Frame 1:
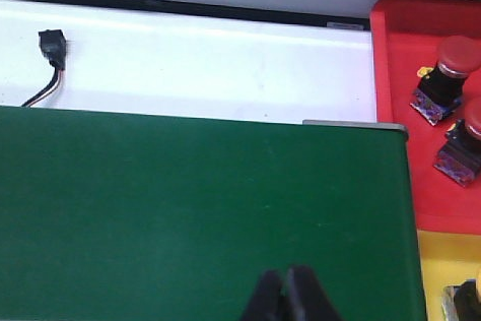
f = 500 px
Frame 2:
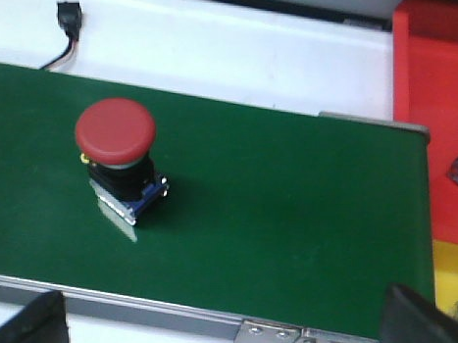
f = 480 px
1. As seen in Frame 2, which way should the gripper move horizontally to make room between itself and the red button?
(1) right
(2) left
(1) right
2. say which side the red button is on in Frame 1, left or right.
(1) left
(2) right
(2) right
